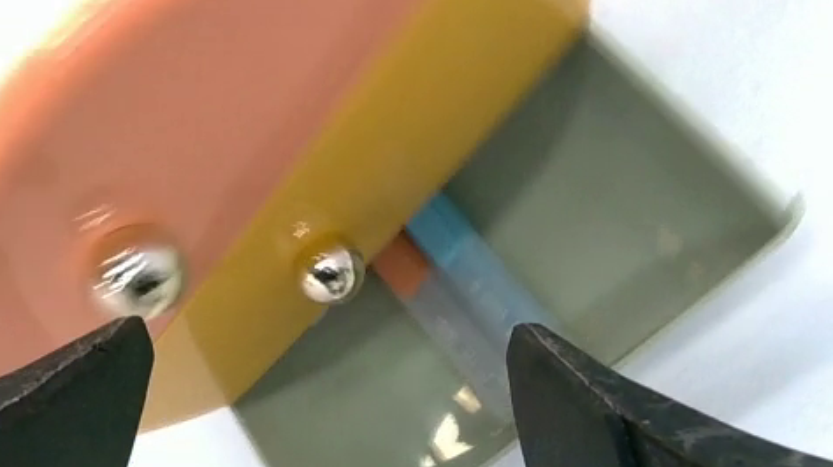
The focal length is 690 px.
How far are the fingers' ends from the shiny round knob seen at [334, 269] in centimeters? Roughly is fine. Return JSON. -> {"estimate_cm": 8}
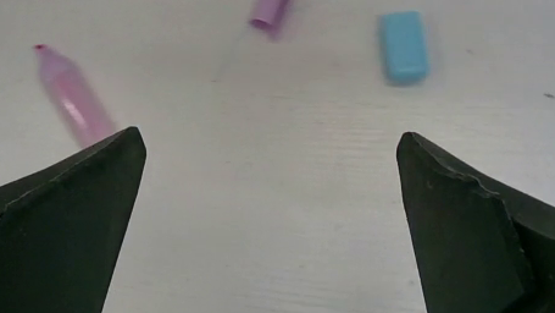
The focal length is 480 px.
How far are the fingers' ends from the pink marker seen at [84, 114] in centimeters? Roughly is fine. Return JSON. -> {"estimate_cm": 21}
